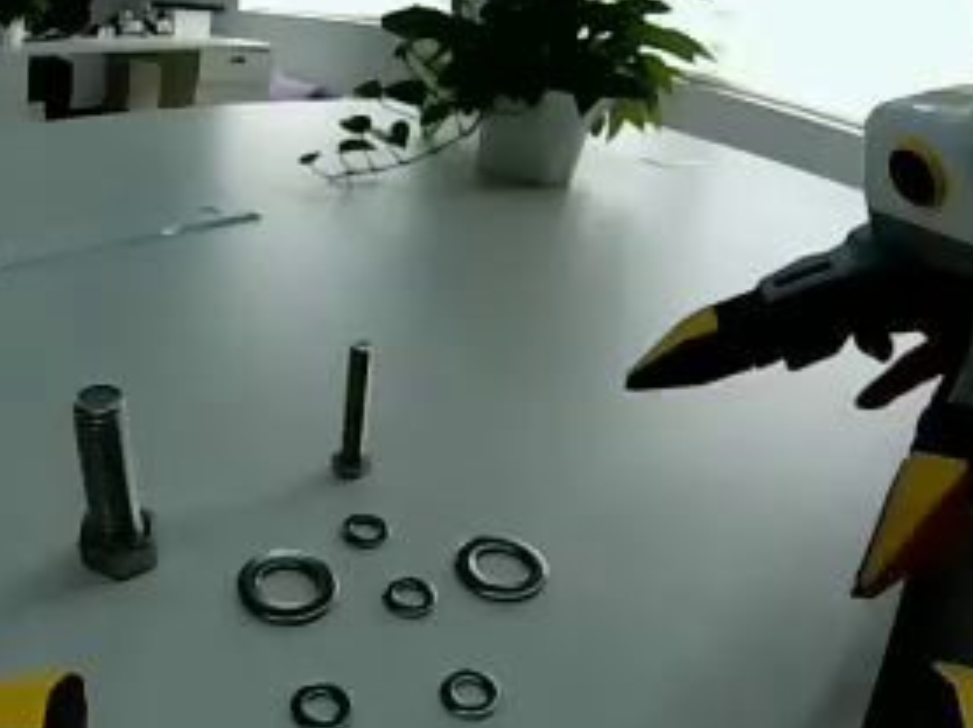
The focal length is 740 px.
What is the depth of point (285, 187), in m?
0.79
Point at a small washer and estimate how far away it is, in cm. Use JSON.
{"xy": [481, 547], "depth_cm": 29.4}
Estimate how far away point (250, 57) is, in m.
3.05
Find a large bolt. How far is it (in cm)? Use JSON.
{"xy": [113, 530], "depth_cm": 23.8}
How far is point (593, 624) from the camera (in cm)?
26.3
